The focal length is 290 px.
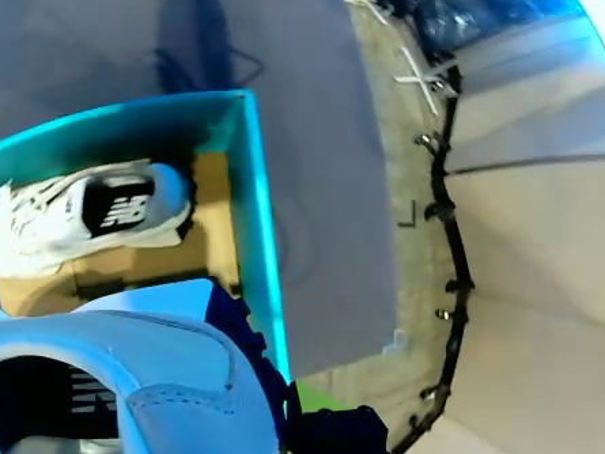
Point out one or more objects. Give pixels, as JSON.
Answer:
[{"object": "shoe", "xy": [165, 403]}]

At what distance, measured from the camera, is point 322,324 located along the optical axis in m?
0.389

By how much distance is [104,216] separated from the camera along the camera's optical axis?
251 millimetres

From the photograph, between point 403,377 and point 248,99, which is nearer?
point 248,99

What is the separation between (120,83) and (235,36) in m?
0.179

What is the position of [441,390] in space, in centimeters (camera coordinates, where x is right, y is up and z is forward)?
(97.6, -104.3, 154.6)

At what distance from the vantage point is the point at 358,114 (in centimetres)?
42.0

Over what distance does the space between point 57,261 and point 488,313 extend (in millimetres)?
1769

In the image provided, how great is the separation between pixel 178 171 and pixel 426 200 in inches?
59.04

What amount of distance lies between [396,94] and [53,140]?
5.329 ft

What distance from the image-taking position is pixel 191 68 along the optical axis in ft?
1.091

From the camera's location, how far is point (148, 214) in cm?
21.0

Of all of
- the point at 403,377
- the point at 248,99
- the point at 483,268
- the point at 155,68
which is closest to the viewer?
the point at 248,99

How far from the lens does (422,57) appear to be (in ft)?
5.160

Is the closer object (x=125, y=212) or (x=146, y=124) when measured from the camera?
(x=146, y=124)

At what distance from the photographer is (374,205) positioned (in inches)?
16.67

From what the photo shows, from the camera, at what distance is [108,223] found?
9.90 inches

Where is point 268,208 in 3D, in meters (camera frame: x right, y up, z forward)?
(-0.026, 0.014, 0.220)
